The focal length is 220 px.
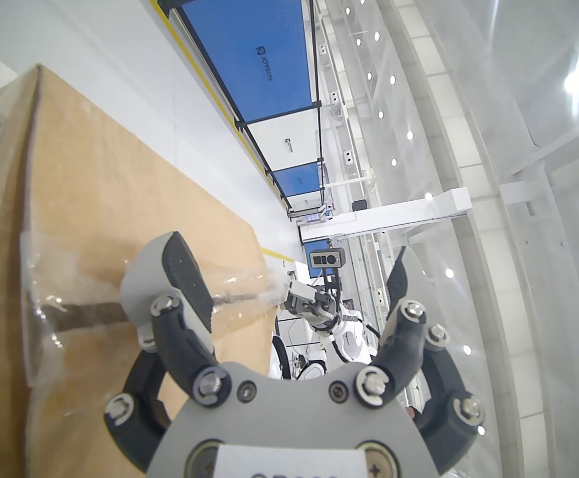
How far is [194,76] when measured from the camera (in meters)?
1.92

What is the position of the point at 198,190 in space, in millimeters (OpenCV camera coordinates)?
(-96, -50, 229)

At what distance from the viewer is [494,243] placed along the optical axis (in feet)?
19.31

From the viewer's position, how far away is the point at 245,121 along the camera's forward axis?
9.571 ft

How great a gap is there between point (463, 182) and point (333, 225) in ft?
13.61

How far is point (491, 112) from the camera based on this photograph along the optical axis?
5.64 metres

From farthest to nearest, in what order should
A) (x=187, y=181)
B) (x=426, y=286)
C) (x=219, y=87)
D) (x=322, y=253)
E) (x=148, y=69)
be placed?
(x=219, y=87) → (x=148, y=69) → (x=322, y=253) → (x=187, y=181) → (x=426, y=286)

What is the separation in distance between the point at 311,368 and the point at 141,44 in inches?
98.63

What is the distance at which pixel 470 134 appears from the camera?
6.36 meters

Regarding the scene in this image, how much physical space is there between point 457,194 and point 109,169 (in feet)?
26.58

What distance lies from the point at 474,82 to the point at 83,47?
8.88 m

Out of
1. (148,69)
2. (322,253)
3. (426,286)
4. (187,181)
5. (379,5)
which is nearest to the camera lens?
(426,286)

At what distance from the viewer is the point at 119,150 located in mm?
137

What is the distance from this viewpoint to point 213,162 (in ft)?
6.85

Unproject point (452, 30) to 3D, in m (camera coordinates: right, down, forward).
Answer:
(4.857, -6.260, 5.730)

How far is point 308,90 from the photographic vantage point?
2543 millimetres

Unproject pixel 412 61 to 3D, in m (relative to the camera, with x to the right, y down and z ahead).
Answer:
(4.077, -5.948, 6.782)

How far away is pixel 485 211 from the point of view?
604.0 cm

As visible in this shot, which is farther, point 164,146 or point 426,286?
point 164,146

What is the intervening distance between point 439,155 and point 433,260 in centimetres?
365.7

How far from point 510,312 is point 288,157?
7.25 meters

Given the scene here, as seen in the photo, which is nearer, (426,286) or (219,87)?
(426,286)

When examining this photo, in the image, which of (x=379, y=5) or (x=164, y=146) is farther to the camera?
(x=379, y=5)
